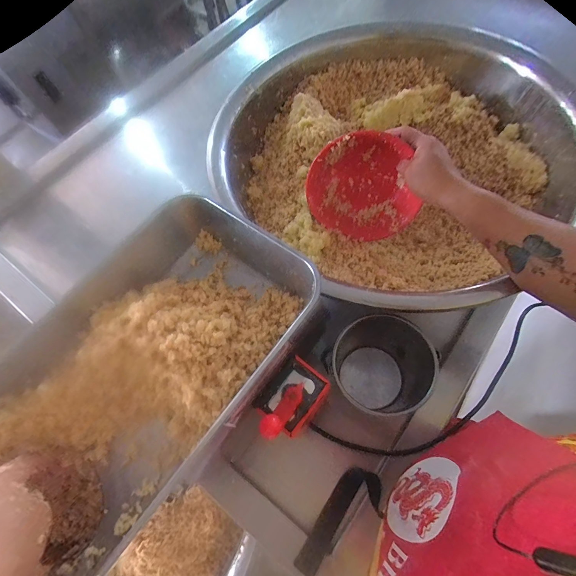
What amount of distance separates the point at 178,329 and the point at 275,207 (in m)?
0.348

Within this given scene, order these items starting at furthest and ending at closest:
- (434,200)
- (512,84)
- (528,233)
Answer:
(512,84)
(434,200)
(528,233)

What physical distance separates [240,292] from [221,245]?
6.9cm

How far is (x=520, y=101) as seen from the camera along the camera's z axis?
0.539 m

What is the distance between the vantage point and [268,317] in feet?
1.098

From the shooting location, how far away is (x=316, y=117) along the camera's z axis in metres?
0.575

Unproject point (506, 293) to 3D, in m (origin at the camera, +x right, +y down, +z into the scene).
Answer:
(0.271, 0.008, 0.370)

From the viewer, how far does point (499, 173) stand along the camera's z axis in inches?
22.41

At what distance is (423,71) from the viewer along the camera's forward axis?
25.23 inches

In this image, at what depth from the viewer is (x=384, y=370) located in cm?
51.2

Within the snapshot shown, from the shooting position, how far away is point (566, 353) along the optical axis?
1.836 ft

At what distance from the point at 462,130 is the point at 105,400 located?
72.3cm

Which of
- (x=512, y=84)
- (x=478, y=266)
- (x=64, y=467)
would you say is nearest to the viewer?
(x=64, y=467)

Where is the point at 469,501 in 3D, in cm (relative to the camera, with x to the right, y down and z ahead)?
(15.0, 17.6, 23.9)

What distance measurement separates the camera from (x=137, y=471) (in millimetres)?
295

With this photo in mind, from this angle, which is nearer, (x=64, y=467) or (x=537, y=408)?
(x=64, y=467)

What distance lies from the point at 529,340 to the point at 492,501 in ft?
1.926

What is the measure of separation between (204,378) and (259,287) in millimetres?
121

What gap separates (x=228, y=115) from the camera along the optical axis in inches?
22.52

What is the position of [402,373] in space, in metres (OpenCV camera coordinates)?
(0.196, 0.147, 0.510)

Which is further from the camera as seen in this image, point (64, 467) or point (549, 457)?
point (64, 467)

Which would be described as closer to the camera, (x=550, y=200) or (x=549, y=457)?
(x=549, y=457)

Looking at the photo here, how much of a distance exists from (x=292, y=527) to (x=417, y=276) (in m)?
0.428
